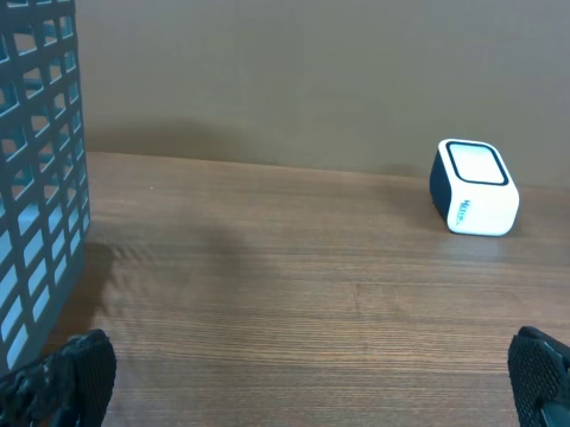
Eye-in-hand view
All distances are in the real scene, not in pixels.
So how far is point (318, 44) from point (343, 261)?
0.315 m
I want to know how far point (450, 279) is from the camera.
Depth: 0.402 m.
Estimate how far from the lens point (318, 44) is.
Somewhere near 0.539 m.
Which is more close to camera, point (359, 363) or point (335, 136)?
Pretty sure it's point (359, 363).
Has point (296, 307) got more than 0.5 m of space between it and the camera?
No.
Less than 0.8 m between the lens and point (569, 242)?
Yes.
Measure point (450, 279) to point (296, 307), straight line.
They're about 0.176 m apart.
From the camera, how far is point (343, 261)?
Looks like 0.418 m.
